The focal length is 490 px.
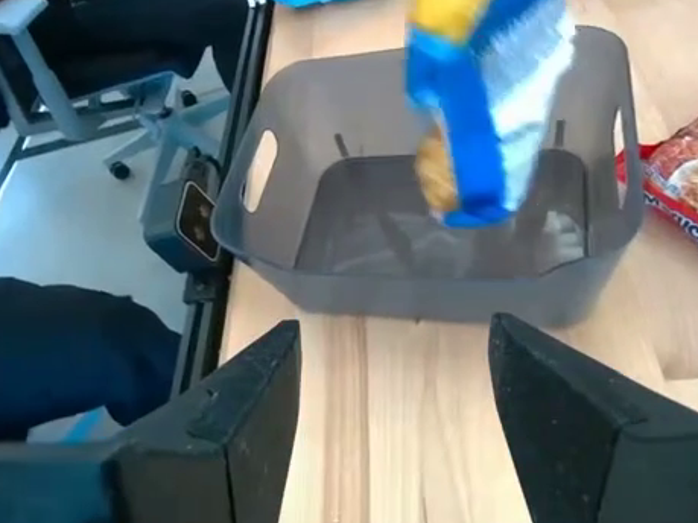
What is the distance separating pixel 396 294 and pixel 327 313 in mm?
62

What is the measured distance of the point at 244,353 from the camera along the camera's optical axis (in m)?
0.086

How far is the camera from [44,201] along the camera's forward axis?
1.808 meters

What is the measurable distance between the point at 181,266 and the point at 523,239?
213 millimetres

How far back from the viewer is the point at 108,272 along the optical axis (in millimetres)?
1502

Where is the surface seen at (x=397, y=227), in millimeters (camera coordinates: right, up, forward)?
(31, 22, 318)

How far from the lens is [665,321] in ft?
0.790

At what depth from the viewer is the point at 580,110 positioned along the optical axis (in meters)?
0.287

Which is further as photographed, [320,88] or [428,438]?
[320,88]

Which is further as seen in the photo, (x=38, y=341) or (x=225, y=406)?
(x=38, y=341)

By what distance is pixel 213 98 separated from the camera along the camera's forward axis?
1597mm

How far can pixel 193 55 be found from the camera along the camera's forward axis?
46.14 inches

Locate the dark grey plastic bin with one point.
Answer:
(441, 233)

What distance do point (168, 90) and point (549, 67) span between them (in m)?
1.306

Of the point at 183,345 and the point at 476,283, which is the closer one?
the point at 476,283

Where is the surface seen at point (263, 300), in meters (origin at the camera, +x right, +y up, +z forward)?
(-0.055, -0.025, 0.320)

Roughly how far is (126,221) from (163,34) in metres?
0.703

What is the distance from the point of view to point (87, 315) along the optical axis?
2.197 feet
